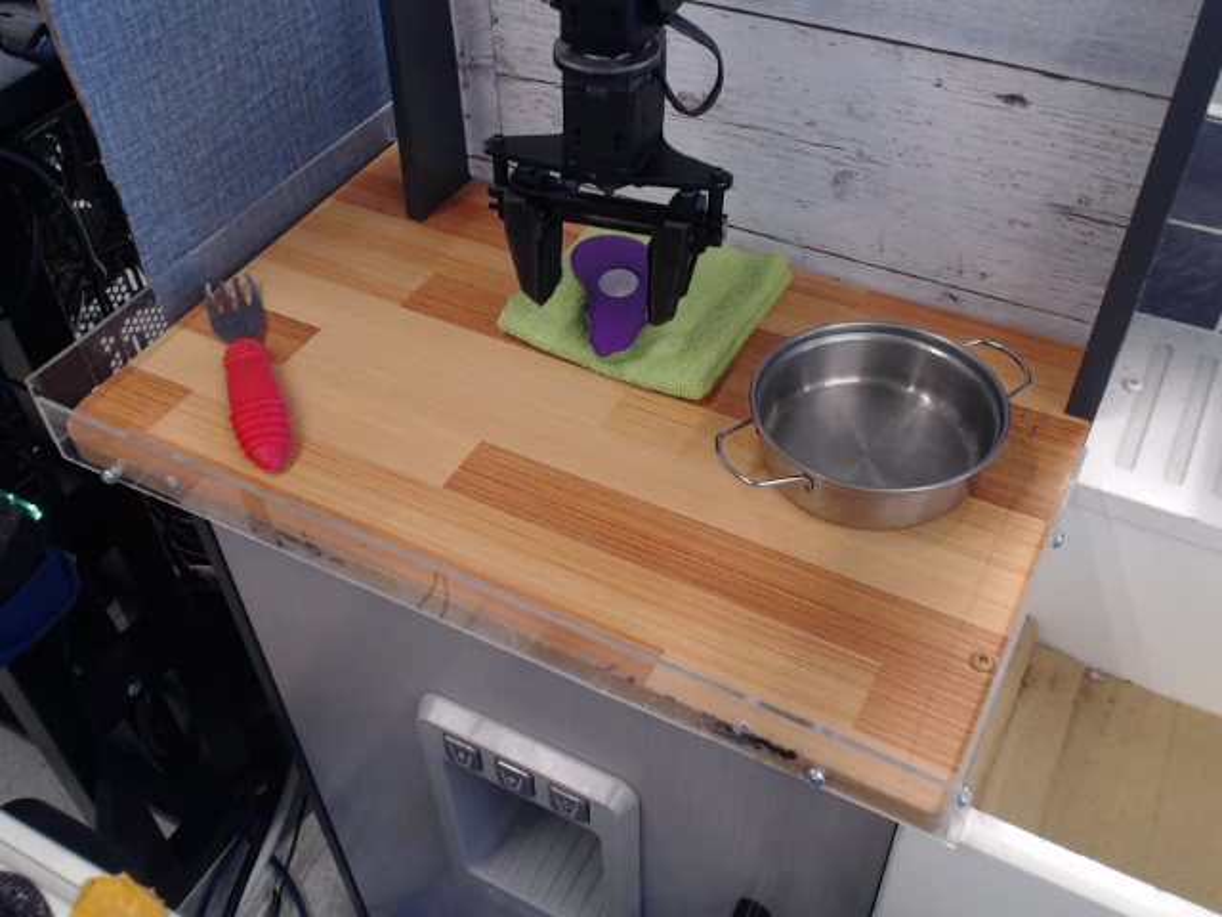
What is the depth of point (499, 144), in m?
0.472
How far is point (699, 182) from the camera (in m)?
0.449
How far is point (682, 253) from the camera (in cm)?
46.1
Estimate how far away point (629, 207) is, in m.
0.470
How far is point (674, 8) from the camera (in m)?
0.429
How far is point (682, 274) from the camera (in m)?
0.469
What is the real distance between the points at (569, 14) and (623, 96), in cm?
3.5
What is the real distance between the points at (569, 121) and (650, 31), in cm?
4.4
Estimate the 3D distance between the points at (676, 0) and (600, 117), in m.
0.050
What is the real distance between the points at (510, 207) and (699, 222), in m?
0.078
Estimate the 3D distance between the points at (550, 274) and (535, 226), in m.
0.035
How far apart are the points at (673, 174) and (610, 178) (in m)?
0.025
